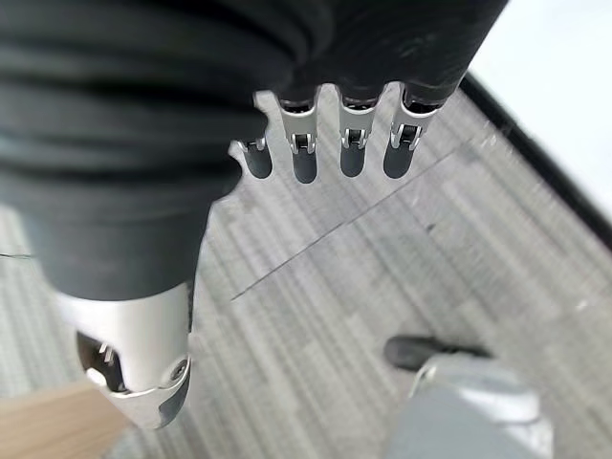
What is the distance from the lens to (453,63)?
0.080 metres

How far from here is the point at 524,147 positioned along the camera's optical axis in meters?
0.562

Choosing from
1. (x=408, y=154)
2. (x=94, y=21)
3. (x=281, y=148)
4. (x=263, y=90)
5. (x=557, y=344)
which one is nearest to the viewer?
(x=94, y=21)

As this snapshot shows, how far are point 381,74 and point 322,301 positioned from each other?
1.863ft

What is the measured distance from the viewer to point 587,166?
519 millimetres

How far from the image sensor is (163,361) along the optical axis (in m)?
0.087

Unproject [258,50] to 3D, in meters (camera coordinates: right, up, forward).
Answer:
(-0.006, 0.035, 0.055)

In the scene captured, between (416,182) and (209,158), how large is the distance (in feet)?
2.010

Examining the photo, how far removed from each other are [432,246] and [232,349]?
0.468 m

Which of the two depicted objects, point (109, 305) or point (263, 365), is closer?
point (109, 305)

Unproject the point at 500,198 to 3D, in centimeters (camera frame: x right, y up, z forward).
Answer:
(38.8, 8.4, 56.3)

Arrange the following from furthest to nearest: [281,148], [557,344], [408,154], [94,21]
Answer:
[281,148] > [557,344] > [408,154] > [94,21]

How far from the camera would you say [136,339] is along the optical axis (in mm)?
78

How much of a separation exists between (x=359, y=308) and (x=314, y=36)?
58.0cm

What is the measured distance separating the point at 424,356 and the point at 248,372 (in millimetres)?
355

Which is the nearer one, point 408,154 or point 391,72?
point 391,72

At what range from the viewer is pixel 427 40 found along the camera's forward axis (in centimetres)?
6.9

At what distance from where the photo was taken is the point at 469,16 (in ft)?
0.216

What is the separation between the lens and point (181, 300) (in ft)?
0.270

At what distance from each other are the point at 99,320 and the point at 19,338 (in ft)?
3.555

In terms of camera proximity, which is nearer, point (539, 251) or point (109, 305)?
point (109, 305)

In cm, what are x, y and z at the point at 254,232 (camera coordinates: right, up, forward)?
(-8.4, 2.4, 68.0)

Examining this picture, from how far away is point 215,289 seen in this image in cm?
69.0
